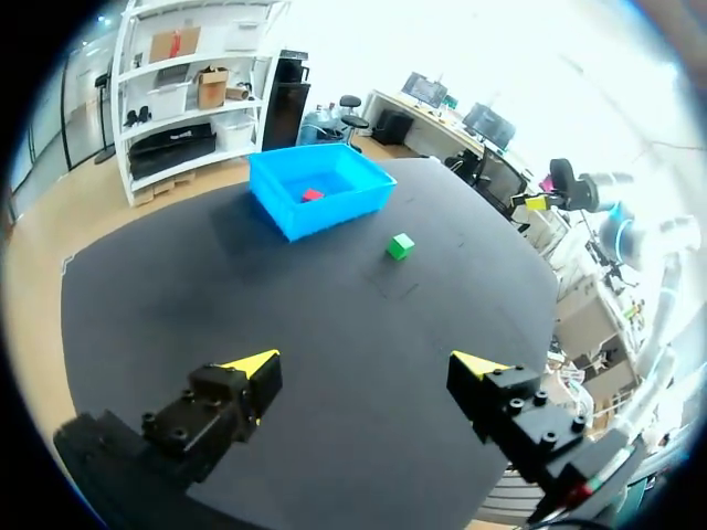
[request] From where the camera stands, is pixel (489, 140) or pixel (348, 232) closer?
[reply] Pixel (348, 232).
[request] Which is the more faraway one, pixel (240, 267) or pixel (386, 276)?
[reply] Pixel (386, 276).
[request] Which is at a greater distance from the camera, pixel (514, 171) or pixel (520, 124)?
[reply] Pixel (520, 124).
[request] How far is pixel (520, 124) from pixel (322, 322)? Give it in m. Roughly is fine.
[reply] 3.30 metres.
[request] distance from pixel (514, 171) to pixel (489, 140)? Give it in m. Roughly is fine.
[reply] 1.31 metres.
